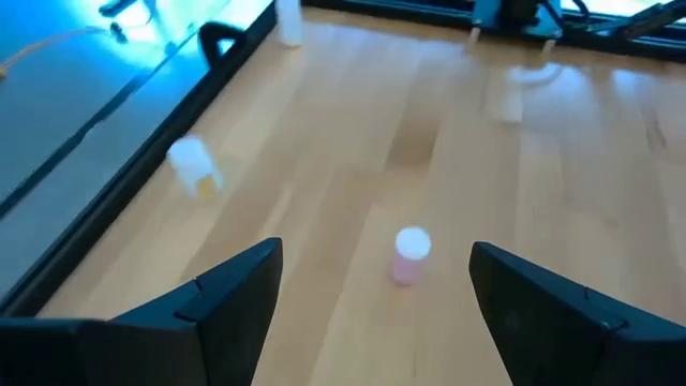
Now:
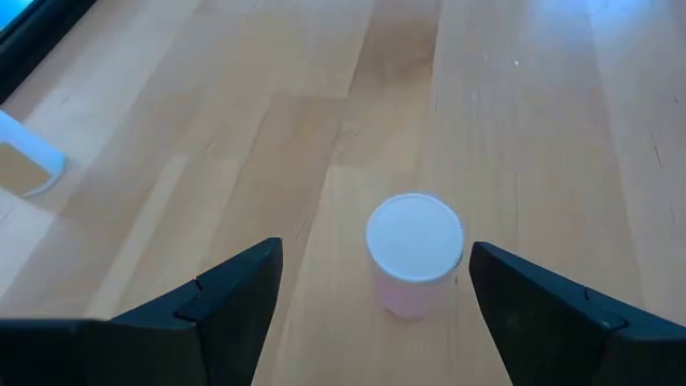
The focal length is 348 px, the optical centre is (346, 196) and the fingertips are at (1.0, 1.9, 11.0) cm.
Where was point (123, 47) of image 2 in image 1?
[253, 112]
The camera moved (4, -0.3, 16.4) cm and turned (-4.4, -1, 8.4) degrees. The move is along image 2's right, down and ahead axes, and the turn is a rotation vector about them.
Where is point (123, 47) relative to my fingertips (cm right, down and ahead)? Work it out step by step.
Same point in image 1: (253, 112)
Lens distortion: small
Without the rotation = (253, 112) rotated by (4.4, 1, -8.4) degrees = (244, 98)
Parallax in x = 244 − 123 = 121 px
Pixels from centre = 244 − 346 = -102 px
Depth = (focal length × move right − pixels from centre × move ahead) / parallax = (348 × 4 − (-102) × 16.4) / 121 = (1392 − (-1672.8)) / 121 = 3064.8 / 121 = 25.3 cm
Right of the camera ≈ -16.4 cm
Down from the camera ≈ -10.9 cm
Offset = (right, down, depth) − fingertips = (-16.4, -10.9, 25.3) − (1.0, 1.9, 11.0) = (-17.4, -12.8, 14.3) cm
Would closing now pinch that exact spot? no
